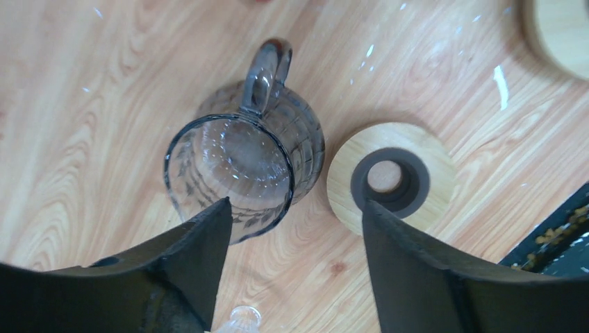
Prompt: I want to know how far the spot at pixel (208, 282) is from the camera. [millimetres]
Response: 113 millimetres

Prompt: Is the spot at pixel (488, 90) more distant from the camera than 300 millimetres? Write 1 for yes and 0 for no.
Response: 0

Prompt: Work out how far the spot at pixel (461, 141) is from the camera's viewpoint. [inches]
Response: 9.7 inches

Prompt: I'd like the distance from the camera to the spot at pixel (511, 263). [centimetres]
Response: 28.9 centimetres

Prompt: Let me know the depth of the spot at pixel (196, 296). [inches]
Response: 3.9 inches

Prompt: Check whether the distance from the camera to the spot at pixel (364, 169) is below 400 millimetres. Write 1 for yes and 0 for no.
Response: 1

